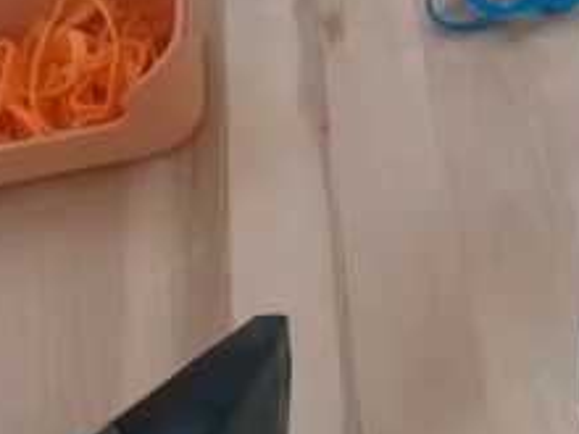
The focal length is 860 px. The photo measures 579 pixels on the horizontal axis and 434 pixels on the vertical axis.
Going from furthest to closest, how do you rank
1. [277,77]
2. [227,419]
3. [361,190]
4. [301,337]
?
[277,77] > [361,190] > [301,337] > [227,419]

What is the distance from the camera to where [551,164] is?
0.342 m

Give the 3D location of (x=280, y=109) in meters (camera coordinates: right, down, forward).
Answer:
(-0.003, -0.049, 0.392)

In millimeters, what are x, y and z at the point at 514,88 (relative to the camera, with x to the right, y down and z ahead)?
(99, -56, 365)

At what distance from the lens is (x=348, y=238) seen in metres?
0.350

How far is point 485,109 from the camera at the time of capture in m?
0.364

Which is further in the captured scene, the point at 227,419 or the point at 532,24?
the point at 532,24

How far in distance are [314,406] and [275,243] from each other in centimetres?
7.3

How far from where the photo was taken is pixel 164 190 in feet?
1.264

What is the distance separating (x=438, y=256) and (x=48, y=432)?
0.167m

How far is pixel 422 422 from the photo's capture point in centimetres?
30.5

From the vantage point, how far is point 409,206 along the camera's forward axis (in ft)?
1.148

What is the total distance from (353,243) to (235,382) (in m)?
0.266

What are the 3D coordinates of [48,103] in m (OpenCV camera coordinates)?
(-0.109, -0.052, 0.398)

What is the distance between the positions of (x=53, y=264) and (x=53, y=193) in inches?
1.47

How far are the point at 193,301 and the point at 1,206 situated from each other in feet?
0.371

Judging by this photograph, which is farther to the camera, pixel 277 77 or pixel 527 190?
pixel 277 77

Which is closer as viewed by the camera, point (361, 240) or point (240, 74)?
point (361, 240)

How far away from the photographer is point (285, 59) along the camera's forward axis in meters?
0.406

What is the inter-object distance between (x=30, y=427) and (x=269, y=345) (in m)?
0.277

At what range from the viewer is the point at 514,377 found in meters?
0.304

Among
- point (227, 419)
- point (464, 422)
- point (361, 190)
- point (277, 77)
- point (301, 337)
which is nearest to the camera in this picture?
point (227, 419)

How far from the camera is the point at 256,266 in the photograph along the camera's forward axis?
0.354 meters
